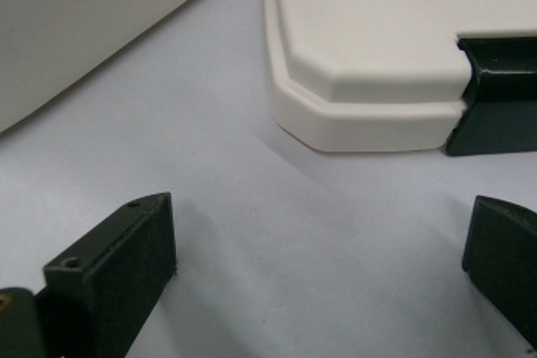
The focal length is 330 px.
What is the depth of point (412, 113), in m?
0.098
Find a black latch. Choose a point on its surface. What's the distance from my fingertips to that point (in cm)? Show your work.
Where the fingertips would meet: pixel (311, 202), depth ~ 11.2 cm
Black latch: pixel (536, 92), depth ~ 9.6 cm
Ahead = object depth - fingertip depth = 9.6 - 11.2 = -1.6 cm
Right of the fingertips ~ 6.4 cm
Down from the fingertips ~ -3.3 cm
Total distance = sqrt(ahead**2 + right**2 + down**2) = sqrt((-1.6)**2 + 6.4**2 + (-3.3)**2) = 7.4 cm
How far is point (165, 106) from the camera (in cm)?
12.6
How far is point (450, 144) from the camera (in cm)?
10.9
